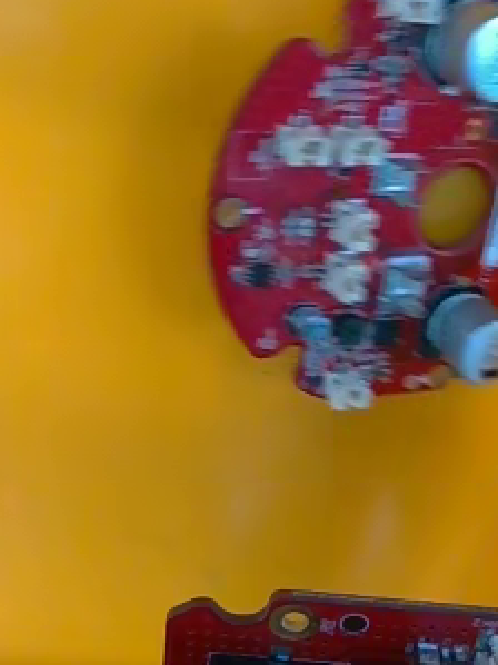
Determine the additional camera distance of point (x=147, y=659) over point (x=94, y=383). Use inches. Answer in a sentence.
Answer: From the camera, point (x=147, y=659) is more distant than point (x=94, y=383) by 1.8 inches.
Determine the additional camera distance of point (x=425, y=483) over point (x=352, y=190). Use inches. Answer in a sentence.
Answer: From the camera, point (x=425, y=483) is more distant than point (x=352, y=190) by 2.3 inches.
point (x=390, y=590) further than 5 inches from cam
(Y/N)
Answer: Y.
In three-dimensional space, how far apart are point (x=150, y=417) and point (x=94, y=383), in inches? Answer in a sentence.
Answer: Measured in 3D, the distance from point (x=150, y=417) to point (x=94, y=383) is 0.6 inches.
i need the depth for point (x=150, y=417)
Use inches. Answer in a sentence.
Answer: From the viewpoint of this photo, point (x=150, y=417) is 8.0 inches away.
